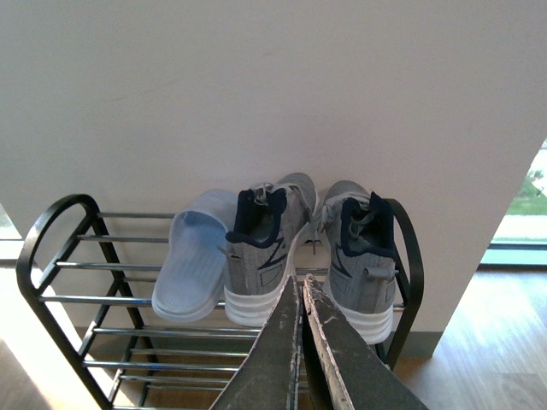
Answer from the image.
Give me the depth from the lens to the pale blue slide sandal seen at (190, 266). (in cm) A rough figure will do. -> 44
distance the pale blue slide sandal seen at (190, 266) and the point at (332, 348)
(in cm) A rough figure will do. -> 40
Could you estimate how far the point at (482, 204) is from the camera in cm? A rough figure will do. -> 57
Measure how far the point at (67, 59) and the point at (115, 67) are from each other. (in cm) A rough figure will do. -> 6
